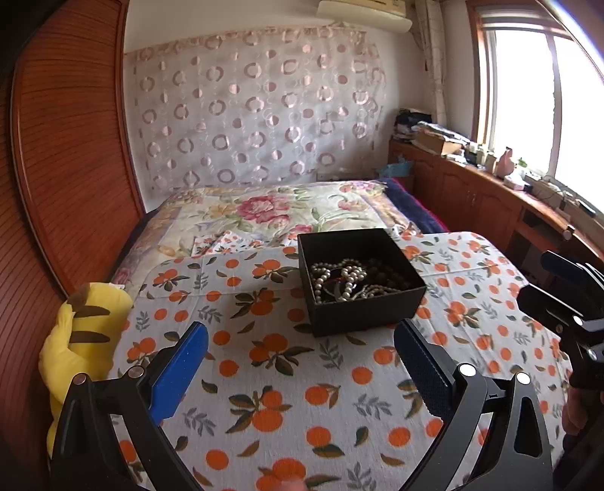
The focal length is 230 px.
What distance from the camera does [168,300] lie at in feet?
0.95

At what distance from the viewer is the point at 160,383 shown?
5.9 cm

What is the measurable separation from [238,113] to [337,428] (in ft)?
6.89

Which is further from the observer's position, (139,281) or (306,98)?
(306,98)

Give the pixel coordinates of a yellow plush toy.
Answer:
(81, 340)

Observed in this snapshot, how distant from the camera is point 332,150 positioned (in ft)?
6.53

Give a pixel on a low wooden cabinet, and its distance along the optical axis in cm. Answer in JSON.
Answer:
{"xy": [490, 196], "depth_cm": 104.3}

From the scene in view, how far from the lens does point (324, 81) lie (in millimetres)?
1593

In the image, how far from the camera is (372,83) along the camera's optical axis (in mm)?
1632

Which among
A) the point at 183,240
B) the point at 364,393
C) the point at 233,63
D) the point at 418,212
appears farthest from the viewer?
the point at 233,63

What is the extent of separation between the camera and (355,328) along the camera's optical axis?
9.65 inches

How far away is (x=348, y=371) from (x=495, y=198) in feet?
4.79

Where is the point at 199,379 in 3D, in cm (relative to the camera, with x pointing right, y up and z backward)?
(-10.6, -12.7, -20.1)

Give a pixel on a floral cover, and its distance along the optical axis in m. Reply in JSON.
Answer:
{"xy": [272, 215], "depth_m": 1.082}

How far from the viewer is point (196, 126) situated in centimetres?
162.5

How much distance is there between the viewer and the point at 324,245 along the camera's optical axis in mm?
321

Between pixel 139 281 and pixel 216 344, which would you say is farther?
pixel 139 281

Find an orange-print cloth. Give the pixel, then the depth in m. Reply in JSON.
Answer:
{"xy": [286, 377], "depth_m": 0.207}

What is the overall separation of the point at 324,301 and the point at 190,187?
2088 mm

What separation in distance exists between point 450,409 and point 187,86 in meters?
2.24

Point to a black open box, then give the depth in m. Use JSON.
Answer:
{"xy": [368, 309], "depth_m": 0.226}

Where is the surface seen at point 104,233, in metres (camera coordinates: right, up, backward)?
(-0.833, 0.099, -0.713)
